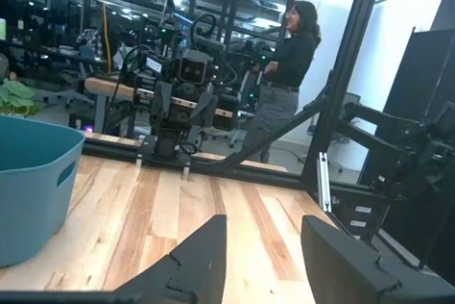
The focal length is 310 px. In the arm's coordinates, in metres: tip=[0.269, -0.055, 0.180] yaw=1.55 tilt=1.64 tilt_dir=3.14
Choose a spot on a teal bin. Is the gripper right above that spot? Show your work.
Teal bin: pixel (17, 210)
Where the gripper would land: below the image
Gap right in the image ≈ -0.213 m
Gap up in the image ≈ 0.181 m
Image right, in the arm's axes = (cos(yaw), sin(yaw)) = (cos(1.55), sin(1.55)) = (0.021, 1.000)
Image up, in the arm's axes = (-sin(yaw), cos(yaw)) = (-1.000, 0.021)
Move = gap right × image right + gap up × image up = -0.213 × (0.021, 1.000) + 0.181 × (-1.000, 0.021) = (-0.185, -0.209) m
Goal = tip + move = (0.269, -0.055) + (-0.185, -0.209) = (0.084, -0.264) m
Length of the move = √((-0.185)² + (-0.209)²) = 0.279 m
Lined up (within 0.02 m)? 0.279 ≥ 0.02, so no
